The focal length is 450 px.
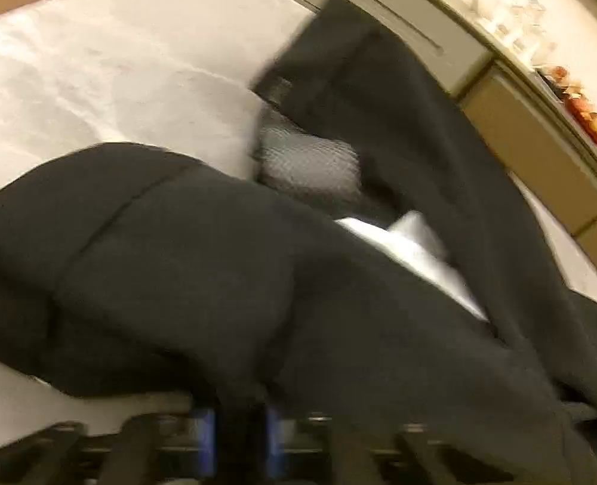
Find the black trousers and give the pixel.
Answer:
[176, 271]

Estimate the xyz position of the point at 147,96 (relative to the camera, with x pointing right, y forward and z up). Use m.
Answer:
(-0.092, 0.262, 0.094)

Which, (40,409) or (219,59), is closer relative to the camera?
(40,409)

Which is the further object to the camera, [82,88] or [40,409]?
[82,88]

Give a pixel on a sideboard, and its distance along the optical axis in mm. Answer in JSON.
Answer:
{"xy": [535, 141], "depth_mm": 1234}

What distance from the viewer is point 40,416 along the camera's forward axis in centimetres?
13.4

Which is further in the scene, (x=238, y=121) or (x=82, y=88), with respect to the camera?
(x=238, y=121)

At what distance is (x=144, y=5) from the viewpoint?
33.1 cm

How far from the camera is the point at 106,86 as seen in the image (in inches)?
9.90

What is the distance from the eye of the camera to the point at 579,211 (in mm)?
1275

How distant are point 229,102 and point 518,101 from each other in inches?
47.33

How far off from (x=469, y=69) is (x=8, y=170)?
4.375 feet

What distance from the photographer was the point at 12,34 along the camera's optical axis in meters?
0.241

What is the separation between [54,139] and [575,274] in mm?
520

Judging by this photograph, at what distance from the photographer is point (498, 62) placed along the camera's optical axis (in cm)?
117.7

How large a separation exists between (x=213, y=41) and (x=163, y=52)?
0.055m

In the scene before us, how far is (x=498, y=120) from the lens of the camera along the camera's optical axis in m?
1.257

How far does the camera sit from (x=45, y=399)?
13.8cm

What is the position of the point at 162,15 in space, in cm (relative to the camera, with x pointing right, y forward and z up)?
(-10.6, 33.1, 19.4)
